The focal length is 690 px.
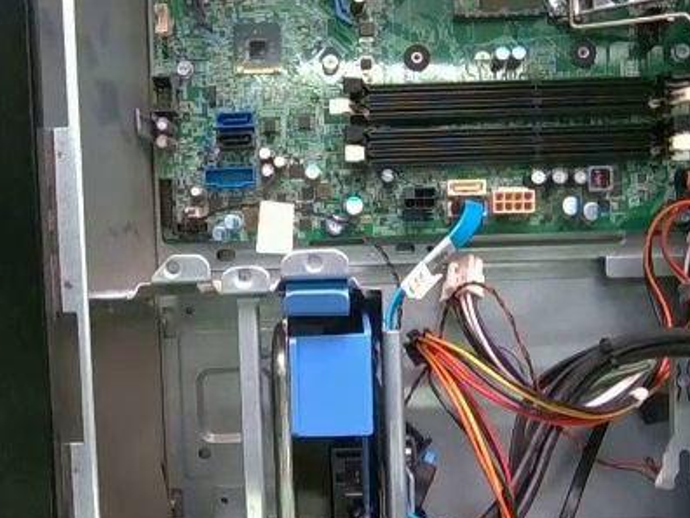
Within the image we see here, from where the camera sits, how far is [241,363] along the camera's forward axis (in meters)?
0.181

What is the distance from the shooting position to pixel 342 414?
17.6 centimetres

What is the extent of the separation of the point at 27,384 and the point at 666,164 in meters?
0.284

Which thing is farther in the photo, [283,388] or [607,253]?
[607,253]

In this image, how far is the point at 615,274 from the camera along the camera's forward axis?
0.323 m

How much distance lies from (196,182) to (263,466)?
0.561 feet

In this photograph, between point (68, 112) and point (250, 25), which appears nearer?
point (68, 112)

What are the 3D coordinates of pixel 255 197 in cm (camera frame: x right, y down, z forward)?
(-4.1, -2.7, 31.8)

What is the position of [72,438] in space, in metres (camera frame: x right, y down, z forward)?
(-0.067, 0.044, 0.165)

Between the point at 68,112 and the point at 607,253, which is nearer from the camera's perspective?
the point at 68,112

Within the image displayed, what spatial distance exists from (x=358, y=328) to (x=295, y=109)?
0.167 metres

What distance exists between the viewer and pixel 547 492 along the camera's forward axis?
12.89 inches

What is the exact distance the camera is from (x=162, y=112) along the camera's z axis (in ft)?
1.023

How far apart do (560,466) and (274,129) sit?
0.210m

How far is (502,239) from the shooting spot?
12.79 inches

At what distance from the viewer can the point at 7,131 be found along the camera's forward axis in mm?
162

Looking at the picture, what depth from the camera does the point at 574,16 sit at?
0.318m

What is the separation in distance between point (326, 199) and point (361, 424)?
15.9cm

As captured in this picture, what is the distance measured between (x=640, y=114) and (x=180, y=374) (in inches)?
9.66

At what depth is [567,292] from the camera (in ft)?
1.077

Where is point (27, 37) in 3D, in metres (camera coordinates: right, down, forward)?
(-0.074, -0.052, 0.163)
